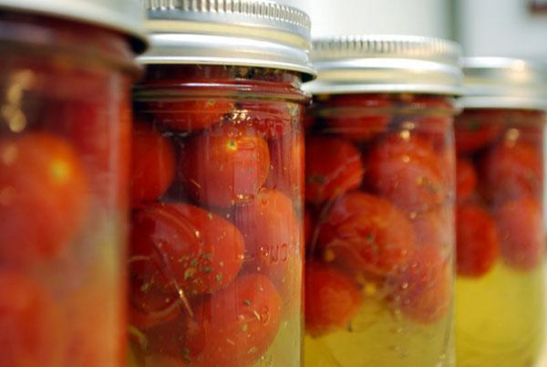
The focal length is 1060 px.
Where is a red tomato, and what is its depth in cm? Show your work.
Location: (185, 247)
Opposite edges: (131, 233), (241, 263)
Span in pixels = √((241 − 131)² + (263 − 233)²) = 114 px
Real span ≈ 5.0 cm
Distance from the camera = focal length × real span ÷ span in pixels = 1060 × 5.0 ÷ 114 = 46.5 cm
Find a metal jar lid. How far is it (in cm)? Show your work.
Location: (387, 66)
Opposite edges: (314, 64), (459, 66)
Span in pixels = √((459 − 314)² + (66 − 64)²) = 145 px
Real span ≈ 7.7 cm
Distance from the camera = focal length × real span ÷ span in pixels = 1060 × 7.7 ÷ 145 = 56.3 cm
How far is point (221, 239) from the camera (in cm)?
47.1
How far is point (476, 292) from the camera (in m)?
0.66
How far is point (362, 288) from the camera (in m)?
0.56
